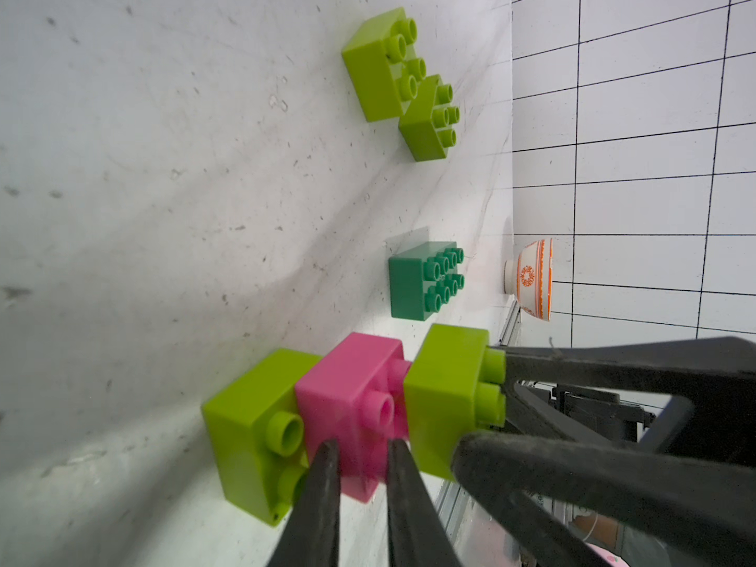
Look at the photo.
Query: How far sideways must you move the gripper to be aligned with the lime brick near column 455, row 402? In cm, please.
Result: 2.9 centimeters to the right to line up with the lime brick near column 455, row 402.
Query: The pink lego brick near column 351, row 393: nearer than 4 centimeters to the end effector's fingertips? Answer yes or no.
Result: Yes
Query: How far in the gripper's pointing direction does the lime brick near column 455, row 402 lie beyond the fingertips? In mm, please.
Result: Something like 6 millimeters.
